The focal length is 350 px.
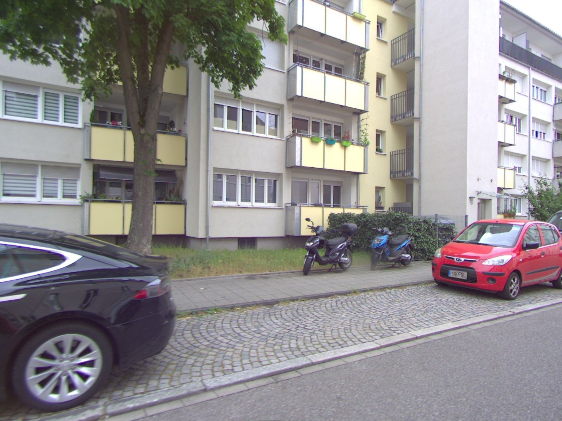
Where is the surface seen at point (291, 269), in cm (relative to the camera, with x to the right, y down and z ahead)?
(25, 141, 852)

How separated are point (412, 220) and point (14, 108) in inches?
559

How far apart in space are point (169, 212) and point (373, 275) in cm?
875

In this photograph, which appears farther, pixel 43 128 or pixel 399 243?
pixel 43 128

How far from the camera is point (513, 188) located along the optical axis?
2452 centimetres

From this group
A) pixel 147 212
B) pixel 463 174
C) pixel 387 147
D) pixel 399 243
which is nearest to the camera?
pixel 147 212

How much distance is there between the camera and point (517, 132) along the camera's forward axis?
81.5ft

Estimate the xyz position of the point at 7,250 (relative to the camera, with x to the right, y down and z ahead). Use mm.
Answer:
(-2436, 344, 3025)

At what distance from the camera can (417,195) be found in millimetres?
16186

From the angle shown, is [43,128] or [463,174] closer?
[43,128]

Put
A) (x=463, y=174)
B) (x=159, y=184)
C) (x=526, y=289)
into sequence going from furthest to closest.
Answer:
(x=159, y=184)
(x=463, y=174)
(x=526, y=289)

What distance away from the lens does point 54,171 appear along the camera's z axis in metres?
12.7

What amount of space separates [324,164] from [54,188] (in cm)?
1055

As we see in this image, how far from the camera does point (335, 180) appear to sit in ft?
55.7

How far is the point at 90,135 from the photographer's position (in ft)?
41.1

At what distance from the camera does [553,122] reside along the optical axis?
94.4 feet

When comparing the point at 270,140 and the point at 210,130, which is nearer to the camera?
the point at 210,130

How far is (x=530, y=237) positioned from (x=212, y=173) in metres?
10.3

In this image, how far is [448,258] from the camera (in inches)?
288

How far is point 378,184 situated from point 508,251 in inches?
437

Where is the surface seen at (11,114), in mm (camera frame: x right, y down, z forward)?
(-9503, -3252, 12010)

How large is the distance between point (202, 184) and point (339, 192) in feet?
23.6

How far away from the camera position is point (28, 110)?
40.4 feet
